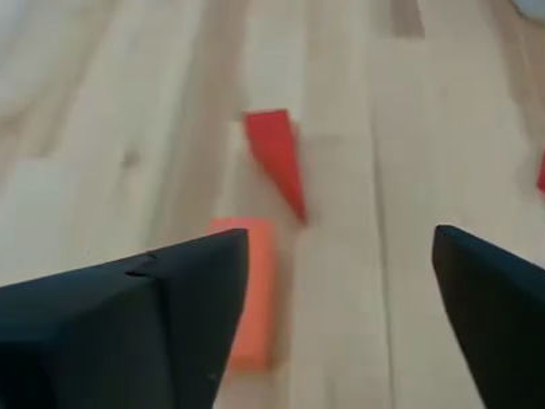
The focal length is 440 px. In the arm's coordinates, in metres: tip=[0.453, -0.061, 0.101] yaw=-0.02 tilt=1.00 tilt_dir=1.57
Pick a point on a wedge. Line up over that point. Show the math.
Wedge: pixel (276, 159)
Where the gripper would land: (330, 361)
Offset right in the picture ≈ -0.026 m
Offset up in the picture ≈ 0.099 m
Picture right, in the arm's axes = (cos(yaw), sin(yaw)) = (cos(-0.02), sin(-0.02)) = (1.000, -0.020)
Picture up, in the arm's axes = (-sin(yaw), cos(yaw)) = (0.020, 1.000)
Move = offset right * picture right + offset up * picture up = -0.026 * (1.000, -0.020) + 0.099 * (0.020, 1.000) = (-0.024, 0.100) m
Goal = tip + move = (0.453, -0.061) + (-0.024, 0.100) = (0.429, 0.039) m
Length of the move = sqrt((-0.024)^2 + 0.100^2) = 0.103 m
Lined up already (within 0.02 m)? 0.103 >= 0.02, so no
